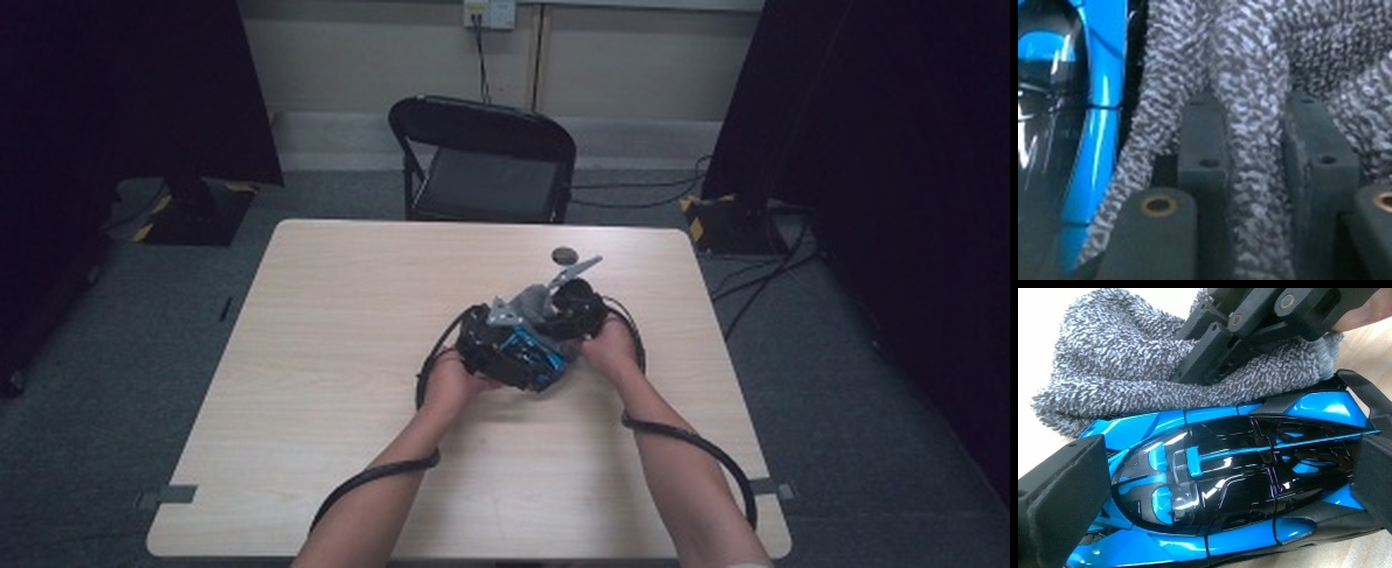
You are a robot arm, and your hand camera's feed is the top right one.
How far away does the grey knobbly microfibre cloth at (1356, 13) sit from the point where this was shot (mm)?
approximately 83mm
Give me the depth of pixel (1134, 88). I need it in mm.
approximately 106mm
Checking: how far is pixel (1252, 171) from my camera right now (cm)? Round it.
approximately 8cm
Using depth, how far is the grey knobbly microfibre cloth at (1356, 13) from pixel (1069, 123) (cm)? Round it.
approximately 6cm
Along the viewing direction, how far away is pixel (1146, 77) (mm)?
approximately 93mm
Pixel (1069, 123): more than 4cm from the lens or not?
yes
